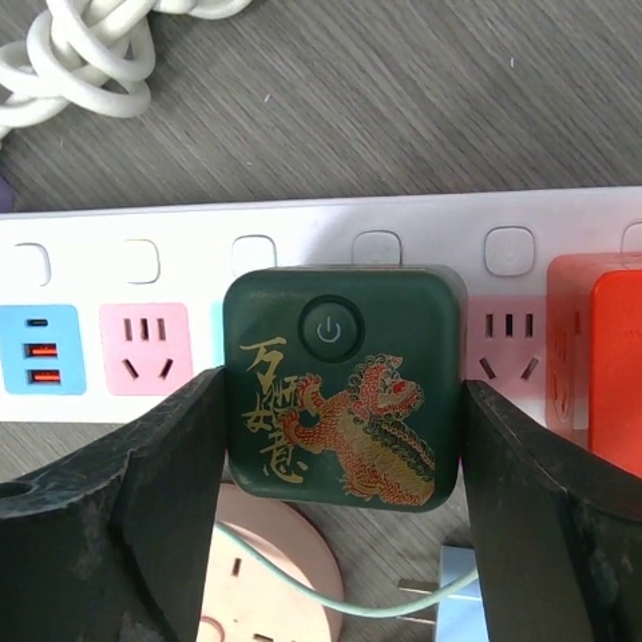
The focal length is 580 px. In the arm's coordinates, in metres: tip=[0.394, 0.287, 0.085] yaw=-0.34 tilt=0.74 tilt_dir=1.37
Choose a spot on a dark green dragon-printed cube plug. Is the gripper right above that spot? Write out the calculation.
Dark green dragon-printed cube plug: pixel (344, 335)
Spot straight below the gripper: (345, 388)
Gap right in the picture ≈ 0.003 m
Gap up in the picture ≈ 0.018 m
Picture right, in the arm's axes = (cos(yaw), sin(yaw)) = (cos(-0.34), sin(-0.34)) = (0.943, -0.333)
Picture up, in the arm's axes = (-sin(yaw), cos(yaw)) = (0.333, 0.943)
Move = gap right × picture right + gap up × picture up = 0.003 × (0.943, -0.333) + 0.018 × (0.333, 0.943) = (0.009, 0.016) m
New position = tip + move = (0.394, 0.287) + (0.009, 0.016) = (0.403, 0.303) m
Length of the move = √(0.009² + 0.016²) = 0.018 m
Lined up (within 0.02 m)? 0.018 < 0.02, so yes
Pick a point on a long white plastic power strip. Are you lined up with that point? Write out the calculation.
Long white plastic power strip: pixel (151, 254)
Spot straight below the gripper: (345, 388)
Gap right in the picture ≈ -0.074 m
Gap up in the picture ≈ 0.033 m
Picture right, in the arm's axes = (cos(yaw), sin(yaw)) = (cos(-0.34), sin(-0.34)) = (0.943, -0.333)
Picture up, in the arm's axes = (-sin(yaw), cos(yaw)) = (0.333, 0.943)
Move = gap right × picture right + gap up × picture up = -0.074 × (0.943, -0.333) + 0.033 × (0.333, 0.943) = (-0.059, 0.056) m
New position = tip + move = (0.394, 0.287) + (-0.059, 0.056) = (0.335, 0.343) m
Length of the move = √((-0.059)² + 0.056²) = 0.081 m
Lined up (within 0.02 m)? 0.081 ≥ 0.02, so no
